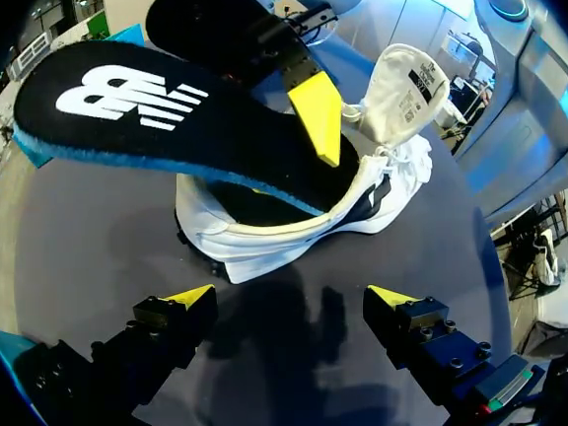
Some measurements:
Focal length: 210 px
**Work out how far the spot at pixel (189, 299) is from the camera's viewpoint. Roughly is fine.**
~9 cm

**depth of the spot at pixel (358, 264)
Roughly is fine.**
~20 cm

**If you measured from the camera, would the spot at pixel (444, 289) or the spot at pixel (334, 126) be closer?**
The spot at pixel (334, 126)

**The spot at pixel (312, 275) — depth? Roughly is fine.**
~20 cm

**Work out how far the spot at pixel (307, 257) is from the camera's viewpoint. Roughly is fine.**
~20 cm

**For the log: distance between the spot at pixel (358, 264) and the spot at pixel (334, 126)? Roughly is fine.**
~16 cm

